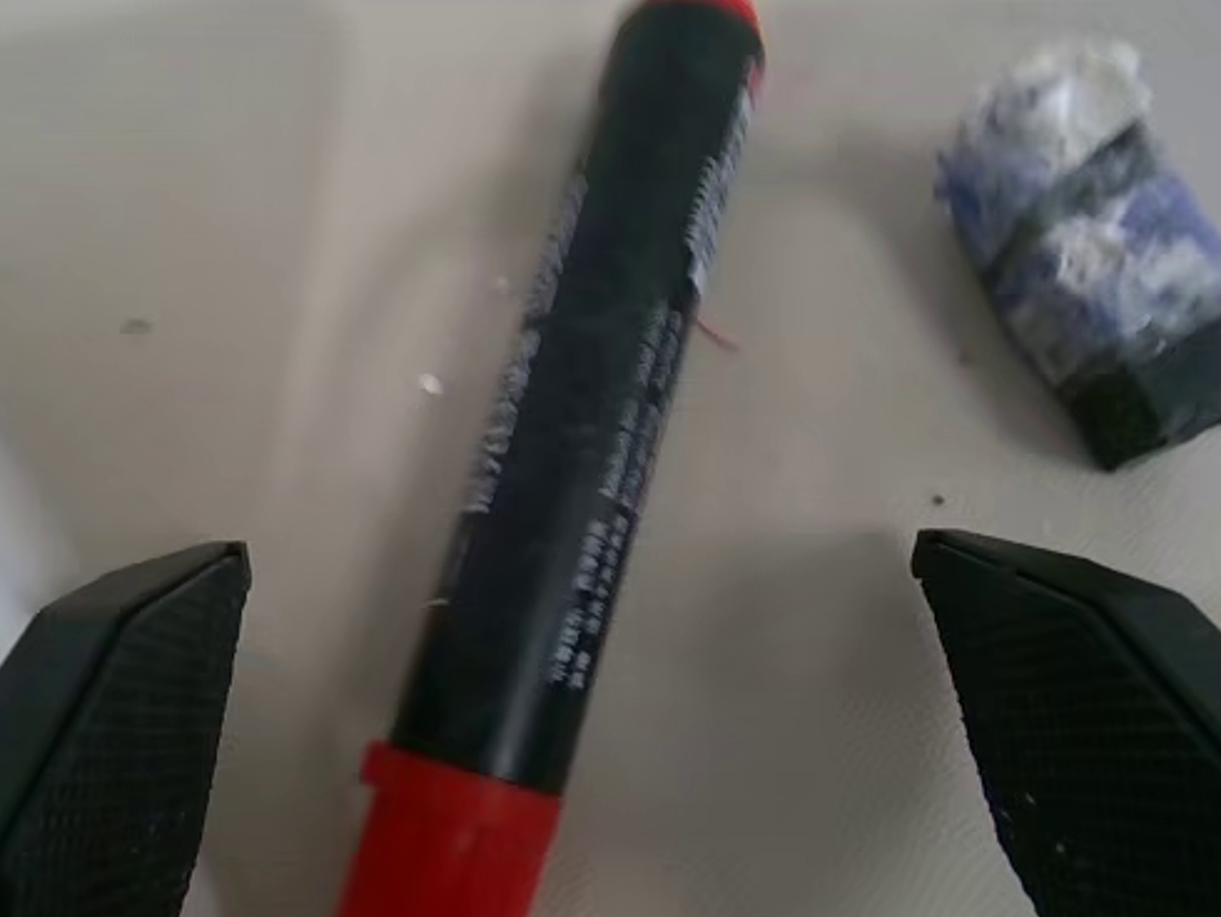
Tip to tip, the small blue-and-white block measures about 4.2 cm.
Looking through the camera, the small blue-and-white block is about 9.8 cm away.
Between the small blue-and-white block and the red marker, the distance is 5.6 cm.
